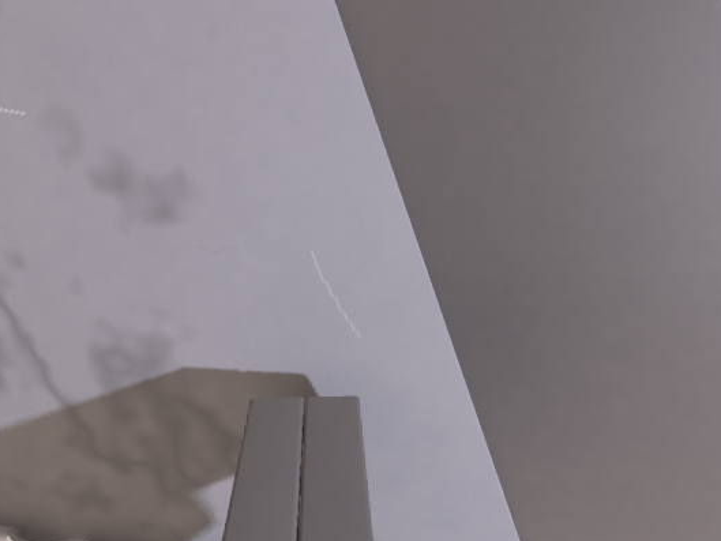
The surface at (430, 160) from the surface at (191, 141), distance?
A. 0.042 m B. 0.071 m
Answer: A. 0.042 m
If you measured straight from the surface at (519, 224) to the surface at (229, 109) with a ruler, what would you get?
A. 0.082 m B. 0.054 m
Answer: B. 0.054 m
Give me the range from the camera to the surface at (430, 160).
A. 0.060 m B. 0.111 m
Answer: B. 0.111 m
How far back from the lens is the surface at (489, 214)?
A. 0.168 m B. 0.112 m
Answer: B. 0.112 m
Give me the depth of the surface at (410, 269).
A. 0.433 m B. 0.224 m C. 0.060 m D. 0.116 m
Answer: D. 0.116 m
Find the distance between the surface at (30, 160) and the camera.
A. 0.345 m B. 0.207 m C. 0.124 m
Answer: C. 0.124 m
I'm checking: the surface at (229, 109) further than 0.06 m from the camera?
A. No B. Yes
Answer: B. Yes
